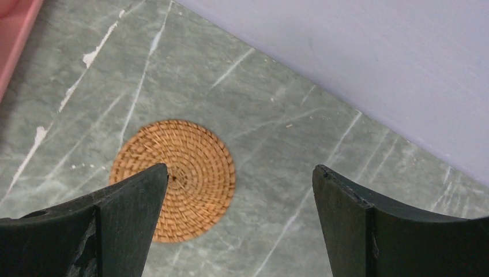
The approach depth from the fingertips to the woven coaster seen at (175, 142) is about 6.0 cm.
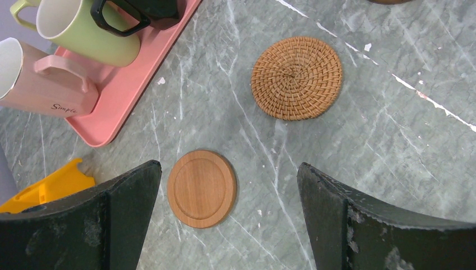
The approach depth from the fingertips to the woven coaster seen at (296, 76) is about 13.8 cm.
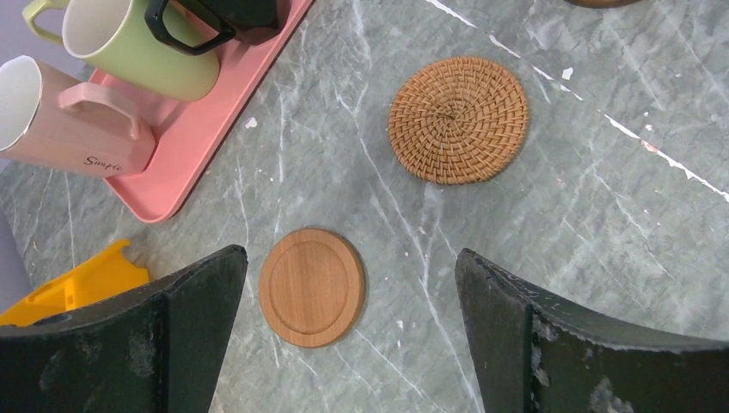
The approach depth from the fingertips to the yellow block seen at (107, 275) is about 7.0 cm.
